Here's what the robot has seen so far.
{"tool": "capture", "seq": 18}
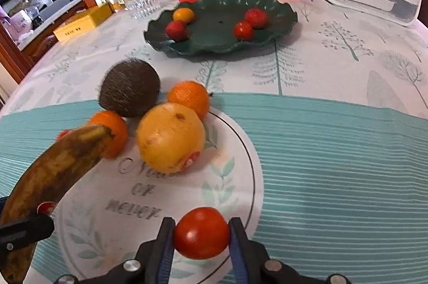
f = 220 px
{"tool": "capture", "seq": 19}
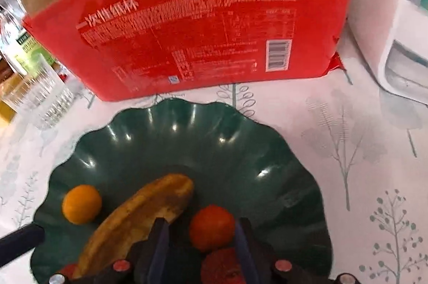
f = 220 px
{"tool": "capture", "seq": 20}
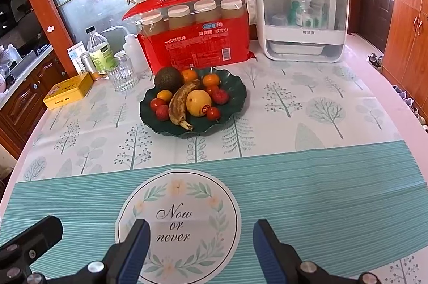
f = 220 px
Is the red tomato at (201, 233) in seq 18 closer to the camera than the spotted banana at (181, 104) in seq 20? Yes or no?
Yes

